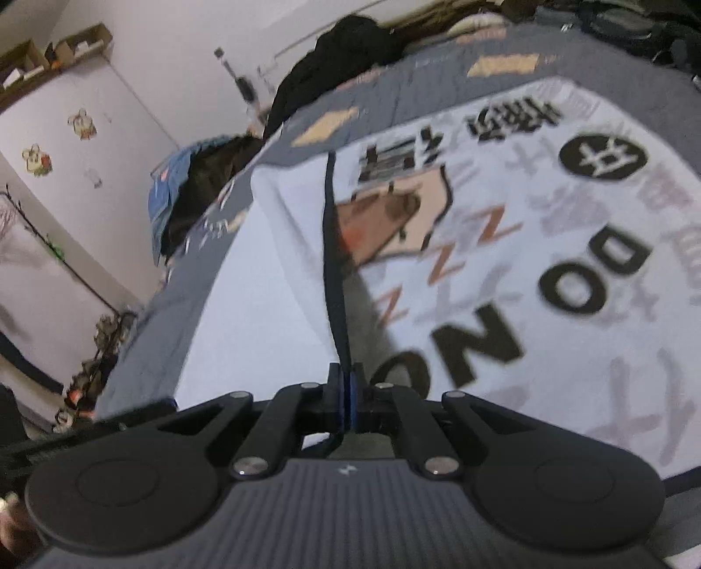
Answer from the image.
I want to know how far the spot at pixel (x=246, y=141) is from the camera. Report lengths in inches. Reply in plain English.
Seen from the camera, the spot at pixel (x=246, y=141) lies at a depth of 51.1 inches.
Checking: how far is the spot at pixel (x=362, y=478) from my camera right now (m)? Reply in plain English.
The estimated depth of the spot at pixel (x=362, y=478) from the camera is 0.054 meters.
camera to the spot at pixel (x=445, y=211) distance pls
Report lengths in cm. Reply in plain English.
Along the camera's viewing axis, the spot at pixel (x=445, y=211) is 32.1 centimeters out.
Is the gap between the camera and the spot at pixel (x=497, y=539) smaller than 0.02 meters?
No
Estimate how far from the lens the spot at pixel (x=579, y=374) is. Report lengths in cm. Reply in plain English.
Measured from the camera, the spot at pixel (x=579, y=374) is 15.4 centimeters away.
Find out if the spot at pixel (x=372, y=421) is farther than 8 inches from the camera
No
